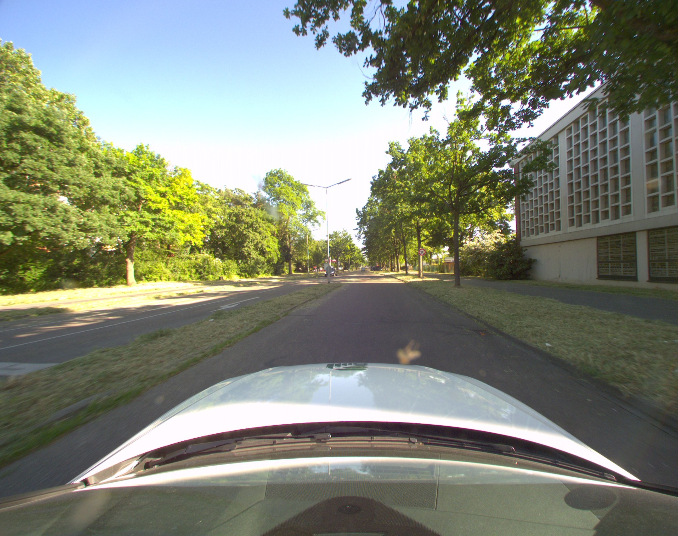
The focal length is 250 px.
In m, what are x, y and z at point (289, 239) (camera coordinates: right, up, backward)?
(-12.33, 5.99, -57.75)

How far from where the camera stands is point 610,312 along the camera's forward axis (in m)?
6.21

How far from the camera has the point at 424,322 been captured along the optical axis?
7.02m

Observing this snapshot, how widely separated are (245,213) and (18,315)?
33276mm

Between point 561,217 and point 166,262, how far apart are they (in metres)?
43.6

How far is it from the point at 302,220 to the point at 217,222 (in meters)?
21.2

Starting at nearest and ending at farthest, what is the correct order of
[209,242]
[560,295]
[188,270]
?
[560,295] < [188,270] < [209,242]

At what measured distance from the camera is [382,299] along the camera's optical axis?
12.0 metres

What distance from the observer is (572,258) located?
618 inches

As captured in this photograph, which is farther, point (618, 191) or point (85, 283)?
point (85, 283)

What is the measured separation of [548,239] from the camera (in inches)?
696

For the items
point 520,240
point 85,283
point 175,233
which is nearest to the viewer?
point 520,240

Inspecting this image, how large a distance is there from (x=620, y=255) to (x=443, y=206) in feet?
29.9

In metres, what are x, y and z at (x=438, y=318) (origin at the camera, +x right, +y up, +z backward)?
(2.81, -1.52, -7.54)

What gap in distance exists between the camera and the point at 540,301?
799 centimetres

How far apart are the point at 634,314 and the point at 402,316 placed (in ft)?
18.6

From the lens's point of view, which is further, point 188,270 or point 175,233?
point 188,270

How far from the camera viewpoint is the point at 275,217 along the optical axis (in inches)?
1883

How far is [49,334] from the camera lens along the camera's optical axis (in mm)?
6970

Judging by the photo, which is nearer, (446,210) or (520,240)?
(446,210)

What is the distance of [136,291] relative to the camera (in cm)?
2002

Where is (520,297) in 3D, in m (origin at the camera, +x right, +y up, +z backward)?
(6.47, -1.12, -9.28)

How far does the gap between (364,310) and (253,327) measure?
3.96 meters
